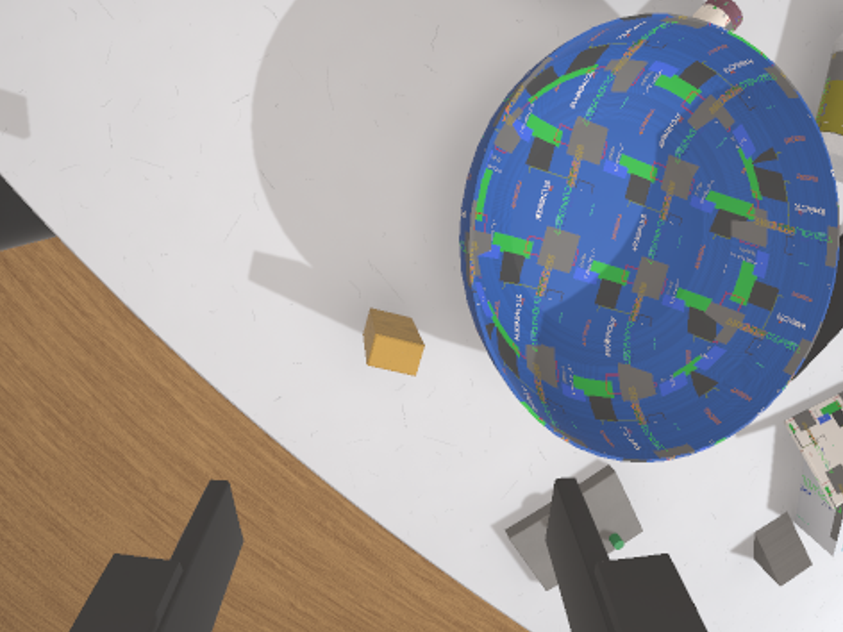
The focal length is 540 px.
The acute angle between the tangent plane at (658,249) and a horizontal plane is 0 deg.
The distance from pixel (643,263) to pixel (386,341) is 17.4 cm.
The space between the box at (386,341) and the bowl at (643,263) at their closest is 2.5 cm.
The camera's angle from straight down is 16 deg.
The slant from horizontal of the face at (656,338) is 38 deg.
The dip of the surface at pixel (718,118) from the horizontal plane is 54 deg.
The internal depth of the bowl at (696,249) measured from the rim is 8.3 cm.
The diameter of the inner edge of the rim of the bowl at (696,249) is 21.7 cm.
